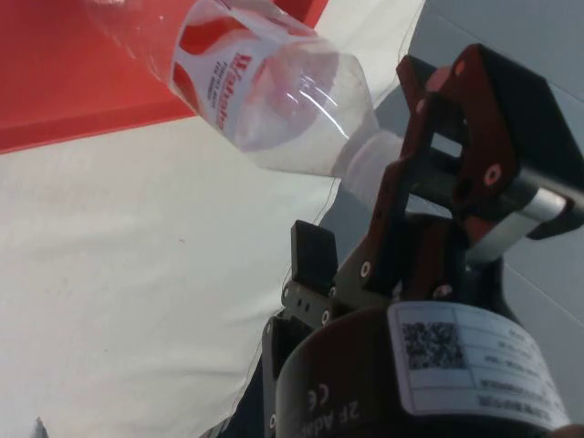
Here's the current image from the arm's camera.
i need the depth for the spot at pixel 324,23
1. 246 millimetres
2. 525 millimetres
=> 2
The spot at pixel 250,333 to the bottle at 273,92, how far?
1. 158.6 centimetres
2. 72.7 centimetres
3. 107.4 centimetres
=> 2
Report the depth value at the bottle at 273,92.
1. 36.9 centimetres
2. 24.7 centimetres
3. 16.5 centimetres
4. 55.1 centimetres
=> 2
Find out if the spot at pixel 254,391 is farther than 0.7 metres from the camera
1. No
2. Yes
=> 2
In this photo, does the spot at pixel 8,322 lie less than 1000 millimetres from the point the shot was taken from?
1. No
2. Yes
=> 2
